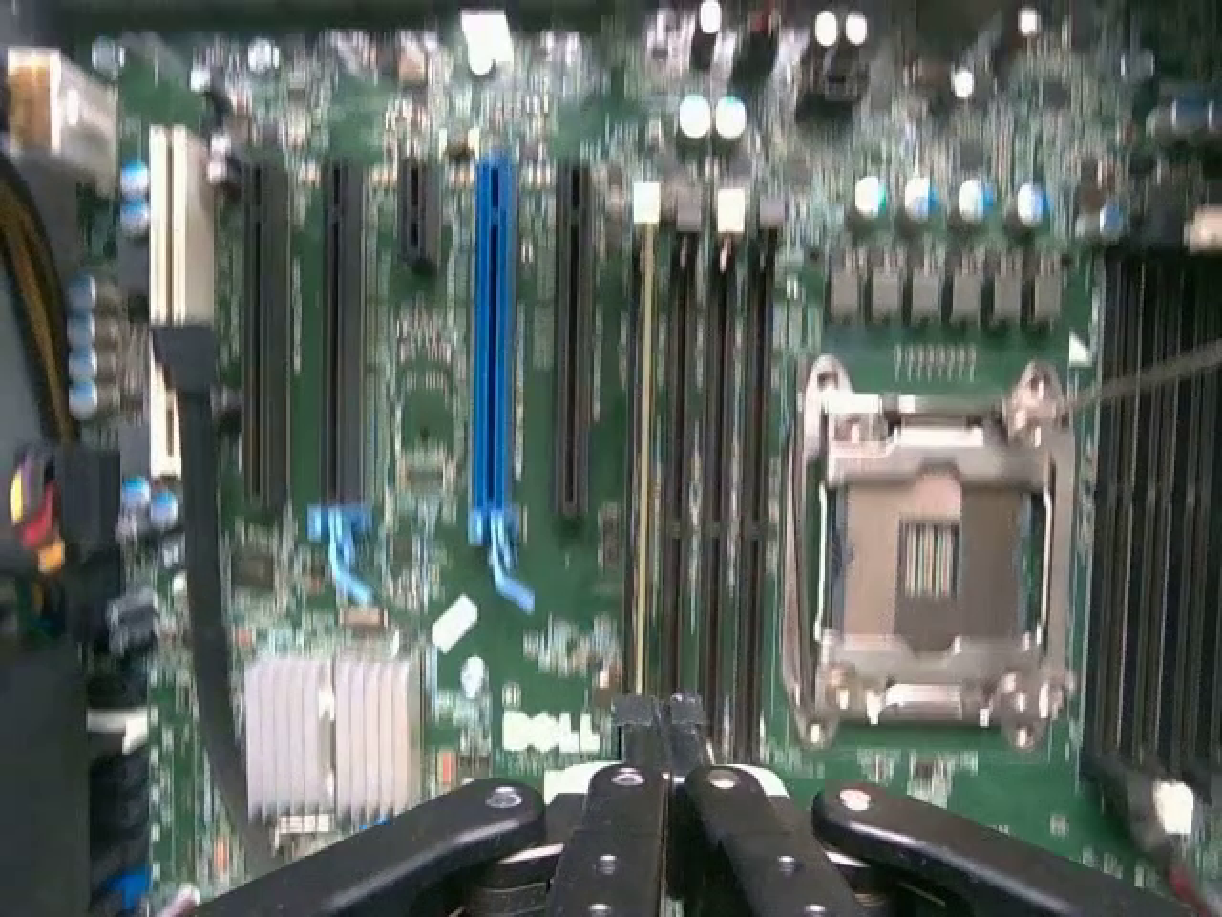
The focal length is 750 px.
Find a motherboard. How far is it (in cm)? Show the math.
Location: (659, 344)
Opposite edges: (120, 450), (1098, 440)
Size in the image = sqrt((1098 - 120)^2 + (450 - 440)^2) = 978 px
Real size: about 26.3 cm
Depth = focal length * real size / size in the image = 750 * 26.3 / 978 = 20.2 cm
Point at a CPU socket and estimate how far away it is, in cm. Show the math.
Location: (927, 558)
Opposite edges: (926, 720), (930, 397)
Size in the image = sqrt((930 - 926)^2 + (720 - 397)^2) = 323 px
Real size: about 8.6 cm
Depth = focal length * real size / size in the image = 750 * 8.6 / 323 = 20.0 cm
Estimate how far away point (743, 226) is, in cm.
18.1
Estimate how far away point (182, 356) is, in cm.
18.2
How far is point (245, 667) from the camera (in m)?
0.198
